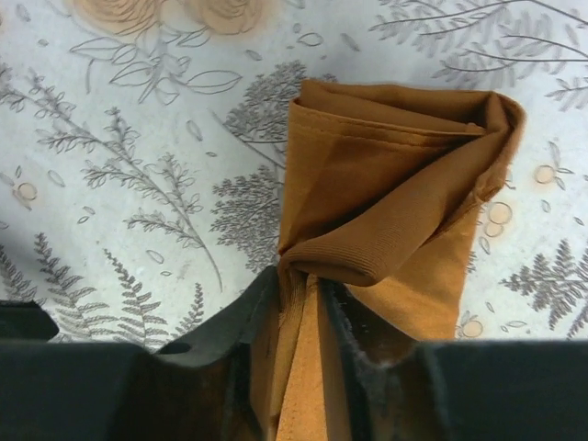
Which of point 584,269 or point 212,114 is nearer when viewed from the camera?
point 212,114

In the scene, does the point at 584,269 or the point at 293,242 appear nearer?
the point at 293,242

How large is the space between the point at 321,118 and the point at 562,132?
102 millimetres

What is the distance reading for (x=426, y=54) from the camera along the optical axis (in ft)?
0.50

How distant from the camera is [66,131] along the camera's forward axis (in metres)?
0.16

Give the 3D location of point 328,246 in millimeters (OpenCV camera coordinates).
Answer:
(11, 9, 131)

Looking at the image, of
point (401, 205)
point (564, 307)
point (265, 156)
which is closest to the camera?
point (401, 205)

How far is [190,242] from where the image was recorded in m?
0.18

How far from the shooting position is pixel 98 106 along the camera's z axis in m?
0.16

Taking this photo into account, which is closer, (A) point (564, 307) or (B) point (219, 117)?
(B) point (219, 117)

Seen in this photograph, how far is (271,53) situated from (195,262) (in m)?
0.09

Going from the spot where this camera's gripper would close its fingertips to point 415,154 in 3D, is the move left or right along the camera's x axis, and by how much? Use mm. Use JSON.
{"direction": "right", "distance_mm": 46}

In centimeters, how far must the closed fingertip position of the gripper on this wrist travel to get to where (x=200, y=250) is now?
5.2

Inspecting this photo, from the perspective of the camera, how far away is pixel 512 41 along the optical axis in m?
0.15

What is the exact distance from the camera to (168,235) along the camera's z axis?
175 millimetres

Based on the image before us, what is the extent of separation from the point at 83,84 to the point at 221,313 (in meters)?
0.11

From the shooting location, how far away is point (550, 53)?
0.496 ft

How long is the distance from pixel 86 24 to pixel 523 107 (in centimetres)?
17.1

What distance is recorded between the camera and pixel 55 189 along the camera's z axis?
0.17 meters

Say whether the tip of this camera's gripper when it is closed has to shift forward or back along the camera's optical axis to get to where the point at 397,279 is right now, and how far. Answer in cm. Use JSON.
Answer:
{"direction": "forward", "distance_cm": 2.2}

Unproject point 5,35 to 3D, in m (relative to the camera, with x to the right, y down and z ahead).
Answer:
(-0.107, -0.069, 0.148)

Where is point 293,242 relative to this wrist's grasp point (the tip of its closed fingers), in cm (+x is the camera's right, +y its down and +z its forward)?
(-0.1, -1.1, 1.0)

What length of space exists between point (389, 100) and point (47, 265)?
0.17 meters

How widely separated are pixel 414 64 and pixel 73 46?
12.9 centimetres

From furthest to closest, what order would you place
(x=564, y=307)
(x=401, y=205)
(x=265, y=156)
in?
1. (x=564, y=307)
2. (x=265, y=156)
3. (x=401, y=205)

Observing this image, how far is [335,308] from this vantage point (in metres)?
0.10

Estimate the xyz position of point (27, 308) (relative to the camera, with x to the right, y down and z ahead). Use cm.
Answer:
(-10.9, 3.6, 16.2)
